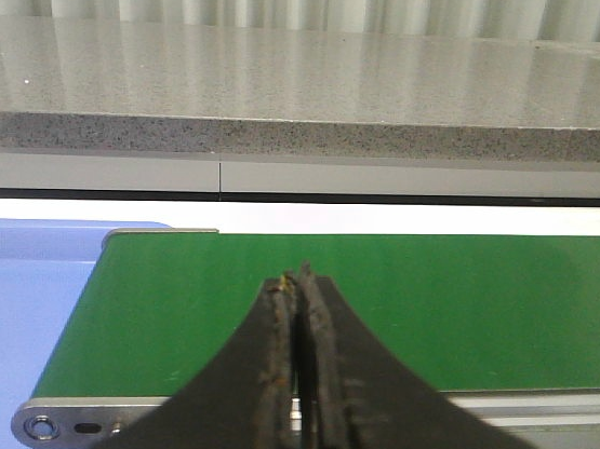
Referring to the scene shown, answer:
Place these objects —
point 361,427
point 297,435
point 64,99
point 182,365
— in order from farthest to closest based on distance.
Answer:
point 64,99, point 182,365, point 297,435, point 361,427

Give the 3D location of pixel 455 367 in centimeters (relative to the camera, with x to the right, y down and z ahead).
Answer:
(7.9, 7.2, 27.6)

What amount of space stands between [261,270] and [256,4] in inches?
33.00

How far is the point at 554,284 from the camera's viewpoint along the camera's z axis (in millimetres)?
346

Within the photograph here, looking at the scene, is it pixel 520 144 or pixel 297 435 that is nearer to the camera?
pixel 297 435

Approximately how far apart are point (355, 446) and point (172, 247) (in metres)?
0.31

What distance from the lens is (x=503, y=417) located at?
270 mm

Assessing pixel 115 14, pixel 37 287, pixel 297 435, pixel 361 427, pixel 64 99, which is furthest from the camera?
pixel 115 14

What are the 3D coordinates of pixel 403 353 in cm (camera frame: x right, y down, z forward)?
(5.6, 6.9, 29.1)

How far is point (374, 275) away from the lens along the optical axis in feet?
1.13

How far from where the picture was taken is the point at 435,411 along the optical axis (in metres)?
0.07

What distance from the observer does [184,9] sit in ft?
3.40

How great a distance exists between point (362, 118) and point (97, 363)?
377 mm

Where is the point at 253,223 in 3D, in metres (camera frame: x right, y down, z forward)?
(-0.047, -0.001, 0.532)

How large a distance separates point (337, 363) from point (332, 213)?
479mm

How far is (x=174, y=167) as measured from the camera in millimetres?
560

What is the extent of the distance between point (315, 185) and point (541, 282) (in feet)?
0.93

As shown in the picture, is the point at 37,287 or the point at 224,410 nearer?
the point at 224,410

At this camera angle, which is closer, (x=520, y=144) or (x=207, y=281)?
(x=207, y=281)

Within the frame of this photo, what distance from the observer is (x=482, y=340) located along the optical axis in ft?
0.97

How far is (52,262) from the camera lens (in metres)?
0.45

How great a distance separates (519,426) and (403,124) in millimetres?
338

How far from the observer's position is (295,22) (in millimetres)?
1055
